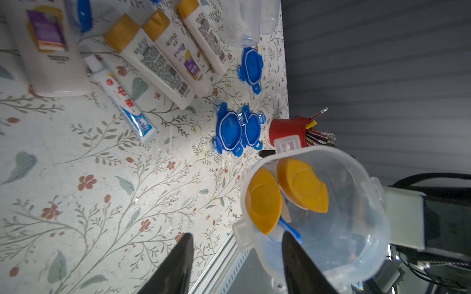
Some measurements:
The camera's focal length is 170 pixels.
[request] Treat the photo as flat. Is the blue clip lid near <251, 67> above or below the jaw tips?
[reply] The blue clip lid near <251, 67> appears above the jaw tips in the photo.
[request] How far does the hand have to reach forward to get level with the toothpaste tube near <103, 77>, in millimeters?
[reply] 125 mm or so.
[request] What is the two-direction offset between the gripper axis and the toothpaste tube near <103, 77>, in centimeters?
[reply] Aligning the claw with the toothpaste tube near <103, 77> in gripper coordinates takes 13.9 cm left and 7.1 cm up.
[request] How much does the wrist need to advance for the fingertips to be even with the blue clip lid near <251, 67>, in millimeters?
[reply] Looks like 406 mm.
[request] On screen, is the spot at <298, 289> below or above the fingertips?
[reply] The spot at <298, 289> appears below the fingertips in the 2D image.
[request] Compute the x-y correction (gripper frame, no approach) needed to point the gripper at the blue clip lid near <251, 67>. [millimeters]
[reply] In the gripper's own frame, pointing the fingers straight at the blue clip lid near <251, 67> calls for a shift of 43 mm right and 67 mm up.
